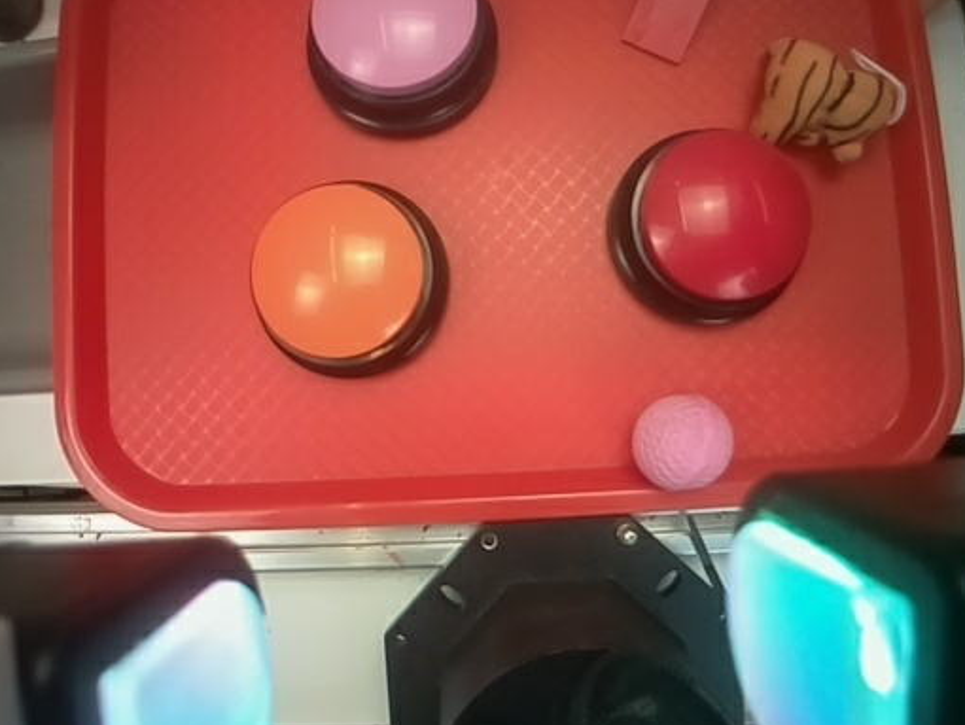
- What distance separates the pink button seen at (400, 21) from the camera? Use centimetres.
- 25.9 cm
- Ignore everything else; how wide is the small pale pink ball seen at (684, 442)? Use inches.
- 1.7 in
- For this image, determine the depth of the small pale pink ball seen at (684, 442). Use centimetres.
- 25.2 cm
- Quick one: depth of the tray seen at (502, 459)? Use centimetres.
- 28.6 cm
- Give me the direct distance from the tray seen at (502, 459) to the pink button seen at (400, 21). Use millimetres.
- 195 mm
